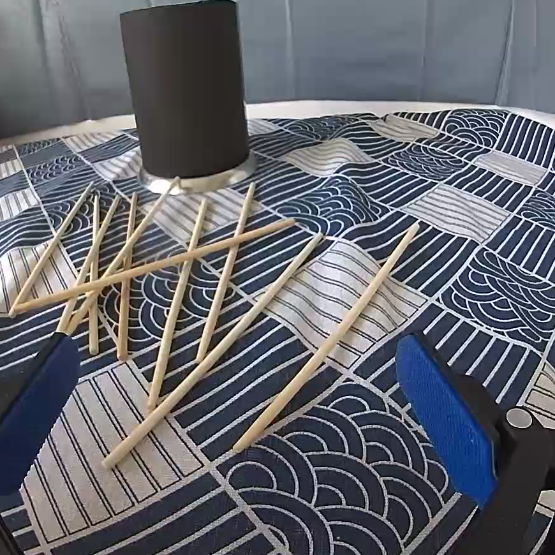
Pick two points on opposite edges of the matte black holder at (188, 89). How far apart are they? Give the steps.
True span ≈ 10.0 cm
Opposite edges: (133, 106), (243, 91)
Span in the image = √((243 − 133)² + (106 − 91)²) = 111 px
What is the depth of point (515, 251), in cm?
22.4
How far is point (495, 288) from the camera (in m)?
0.194
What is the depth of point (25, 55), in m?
0.576
